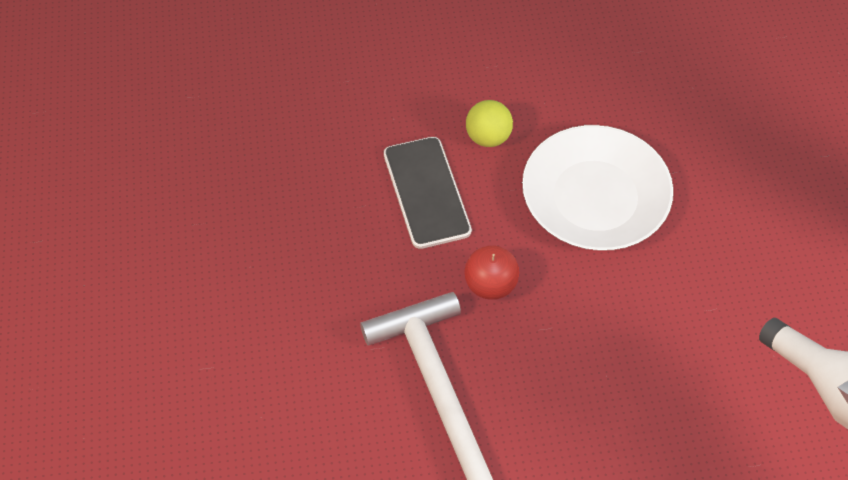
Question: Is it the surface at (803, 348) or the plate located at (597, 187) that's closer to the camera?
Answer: the surface at (803, 348)

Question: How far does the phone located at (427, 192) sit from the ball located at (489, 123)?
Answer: 0.11 metres

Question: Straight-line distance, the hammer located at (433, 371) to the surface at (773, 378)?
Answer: 0.38 metres

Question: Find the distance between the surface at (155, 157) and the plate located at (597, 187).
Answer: 0.54 metres

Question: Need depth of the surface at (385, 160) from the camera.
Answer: 1.60 metres

